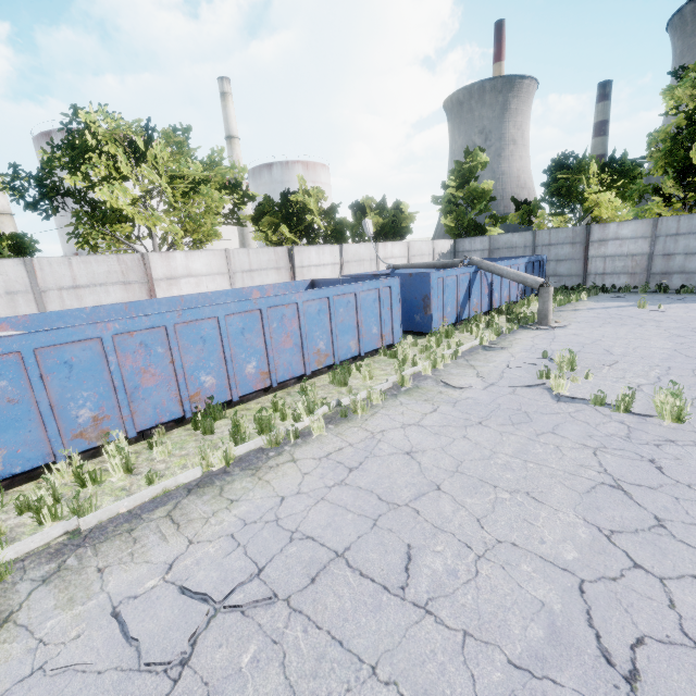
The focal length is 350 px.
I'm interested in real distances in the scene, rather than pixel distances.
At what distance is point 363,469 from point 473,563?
1973 mm

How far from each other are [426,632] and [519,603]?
860 millimetres

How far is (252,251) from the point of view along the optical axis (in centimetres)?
1491

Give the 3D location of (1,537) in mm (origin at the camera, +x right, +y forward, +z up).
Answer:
(-4269, 4289, -2339)

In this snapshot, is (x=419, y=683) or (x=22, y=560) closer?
(x=419, y=683)

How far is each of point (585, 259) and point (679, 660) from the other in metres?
22.6

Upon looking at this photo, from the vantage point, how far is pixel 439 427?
6.07m

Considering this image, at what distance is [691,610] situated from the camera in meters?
2.83

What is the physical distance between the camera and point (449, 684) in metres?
2.47

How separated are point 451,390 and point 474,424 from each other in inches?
62.5

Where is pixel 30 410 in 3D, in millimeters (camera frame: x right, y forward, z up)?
(-4765, 5230, -940)

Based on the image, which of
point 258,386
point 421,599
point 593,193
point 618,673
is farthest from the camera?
point 593,193

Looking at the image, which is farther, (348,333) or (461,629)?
(348,333)

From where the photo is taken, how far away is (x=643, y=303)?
14383mm

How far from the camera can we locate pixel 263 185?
5153 cm

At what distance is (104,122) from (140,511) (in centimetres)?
1472

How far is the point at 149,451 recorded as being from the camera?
6074mm

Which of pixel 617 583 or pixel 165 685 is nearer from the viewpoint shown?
pixel 165 685

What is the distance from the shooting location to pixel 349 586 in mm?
3275

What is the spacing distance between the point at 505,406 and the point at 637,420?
2.01 m

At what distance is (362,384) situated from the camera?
8.45 meters

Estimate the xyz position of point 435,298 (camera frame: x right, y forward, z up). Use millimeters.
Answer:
(3082, 12250, 1742)

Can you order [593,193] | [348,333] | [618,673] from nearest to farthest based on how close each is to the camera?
[618,673] → [348,333] → [593,193]
